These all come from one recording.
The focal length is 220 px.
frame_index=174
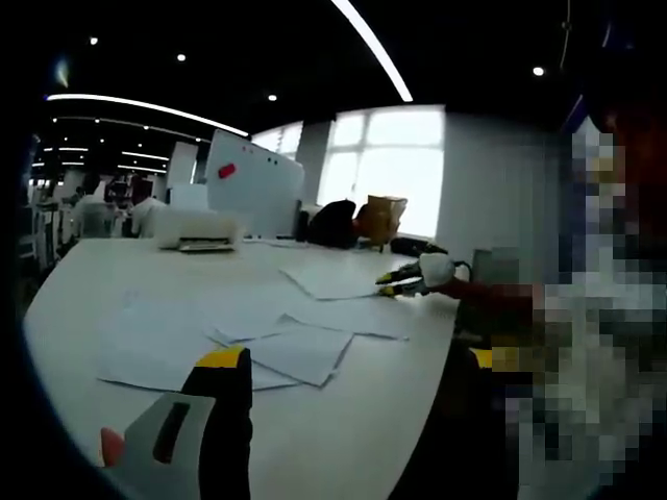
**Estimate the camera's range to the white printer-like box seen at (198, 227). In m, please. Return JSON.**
{"result_m": 0.70}

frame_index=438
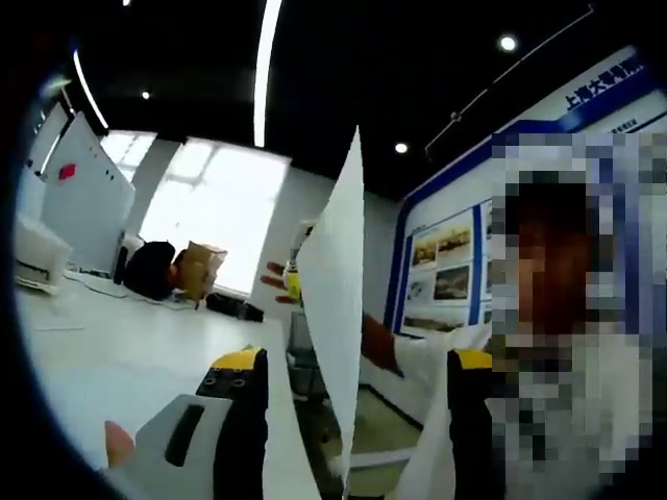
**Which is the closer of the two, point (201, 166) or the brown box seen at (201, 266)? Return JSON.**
{"result": "brown box seen at (201, 266)"}

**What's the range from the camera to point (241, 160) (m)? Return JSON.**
{"result_m": 2.57}

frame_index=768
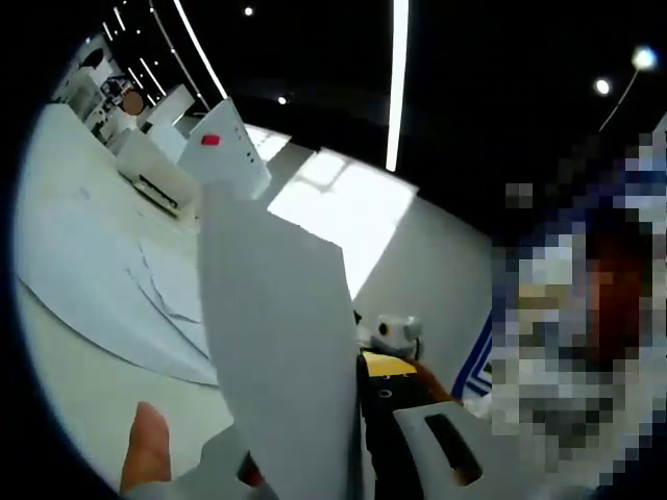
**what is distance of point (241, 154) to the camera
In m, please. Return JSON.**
{"result_m": 1.21}

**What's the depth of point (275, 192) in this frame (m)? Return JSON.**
{"result_m": 3.18}

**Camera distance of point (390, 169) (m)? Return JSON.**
{"result_m": 2.82}

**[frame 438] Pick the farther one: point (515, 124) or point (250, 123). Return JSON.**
{"result": "point (250, 123)"}

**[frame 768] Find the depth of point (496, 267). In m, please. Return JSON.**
{"result_m": 2.52}

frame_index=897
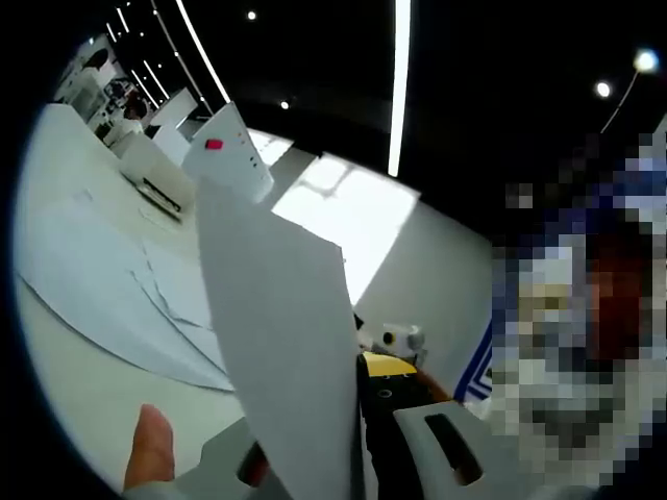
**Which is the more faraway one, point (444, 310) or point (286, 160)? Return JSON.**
{"result": "point (286, 160)"}

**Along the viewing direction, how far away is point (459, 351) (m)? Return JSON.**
{"result_m": 2.13}

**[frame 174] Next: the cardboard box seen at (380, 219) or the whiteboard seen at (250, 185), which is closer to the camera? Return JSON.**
{"result": "whiteboard"}

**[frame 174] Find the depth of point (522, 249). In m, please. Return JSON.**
{"result_m": 1.82}

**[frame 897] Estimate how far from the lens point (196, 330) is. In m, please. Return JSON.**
{"result_m": 0.17}

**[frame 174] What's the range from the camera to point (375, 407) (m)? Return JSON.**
{"result_m": 0.17}

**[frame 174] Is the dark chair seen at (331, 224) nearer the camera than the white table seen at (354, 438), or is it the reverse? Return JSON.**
{"result": "white table"}

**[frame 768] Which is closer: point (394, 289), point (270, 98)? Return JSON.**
{"result": "point (394, 289)"}

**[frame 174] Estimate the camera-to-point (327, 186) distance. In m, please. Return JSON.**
{"result_m": 3.20}

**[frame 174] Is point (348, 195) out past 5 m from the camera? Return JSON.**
{"result": false}

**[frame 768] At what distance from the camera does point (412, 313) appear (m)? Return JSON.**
{"result_m": 2.39}

